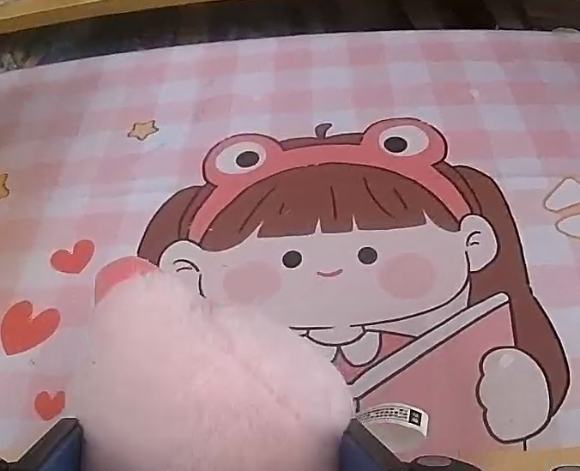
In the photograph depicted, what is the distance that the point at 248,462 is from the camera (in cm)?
11.5

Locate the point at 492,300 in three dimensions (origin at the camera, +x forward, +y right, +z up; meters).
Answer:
(0.287, 0.095, -0.029)

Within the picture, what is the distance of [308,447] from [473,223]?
0.744 feet

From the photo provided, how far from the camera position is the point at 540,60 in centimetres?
42.0

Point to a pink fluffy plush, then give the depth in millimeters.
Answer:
[210,378], 119 millimeters

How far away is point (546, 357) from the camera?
10.38 inches

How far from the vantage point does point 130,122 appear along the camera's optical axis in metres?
0.414

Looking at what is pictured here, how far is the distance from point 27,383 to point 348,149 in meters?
0.218

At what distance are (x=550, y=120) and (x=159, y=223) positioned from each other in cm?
24.5

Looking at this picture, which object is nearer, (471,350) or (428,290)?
(471,350)

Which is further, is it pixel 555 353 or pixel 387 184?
pixel 387 184

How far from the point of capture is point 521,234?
313mm

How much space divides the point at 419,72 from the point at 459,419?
0.252 metres

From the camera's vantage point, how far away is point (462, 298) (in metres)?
0.290

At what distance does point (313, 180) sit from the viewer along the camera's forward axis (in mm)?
355

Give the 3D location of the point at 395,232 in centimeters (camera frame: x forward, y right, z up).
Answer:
(32.3, 5.4, 0.2)

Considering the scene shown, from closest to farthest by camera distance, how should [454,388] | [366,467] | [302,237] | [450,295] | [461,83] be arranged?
[366,467] → [454,388] → [450,295] → [302,237] → [461,83]

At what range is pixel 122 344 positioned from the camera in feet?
0.410
